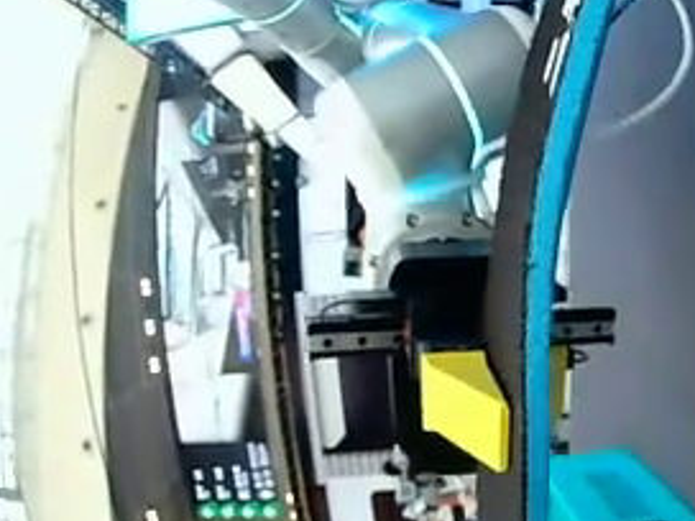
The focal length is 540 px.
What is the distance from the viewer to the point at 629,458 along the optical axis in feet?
2.10

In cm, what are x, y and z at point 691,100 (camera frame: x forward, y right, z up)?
(47.4, 34.8, 18.6)

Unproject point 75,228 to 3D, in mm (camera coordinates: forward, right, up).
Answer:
(5216, -2917, 431)

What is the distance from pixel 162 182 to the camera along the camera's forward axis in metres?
6.30

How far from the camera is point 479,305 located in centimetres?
22.1

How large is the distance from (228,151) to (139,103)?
129.8 cm

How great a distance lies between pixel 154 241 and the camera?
633.8cm

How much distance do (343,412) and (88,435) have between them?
3.08 meters

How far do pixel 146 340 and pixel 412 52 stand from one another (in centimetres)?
634.9

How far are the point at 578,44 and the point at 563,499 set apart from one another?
60.1 centimetres

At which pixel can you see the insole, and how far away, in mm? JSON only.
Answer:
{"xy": [535, 231], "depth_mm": 101}

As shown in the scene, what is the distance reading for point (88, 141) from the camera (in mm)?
5310

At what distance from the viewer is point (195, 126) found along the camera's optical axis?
20.446 ft

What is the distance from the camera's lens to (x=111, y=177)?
5645 mm

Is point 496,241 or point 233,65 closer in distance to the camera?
point 496,241

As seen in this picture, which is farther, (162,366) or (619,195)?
(162,366)

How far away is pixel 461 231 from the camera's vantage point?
0.32 meters

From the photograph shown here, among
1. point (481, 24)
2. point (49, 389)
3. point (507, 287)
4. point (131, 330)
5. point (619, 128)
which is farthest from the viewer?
point (131, 330)
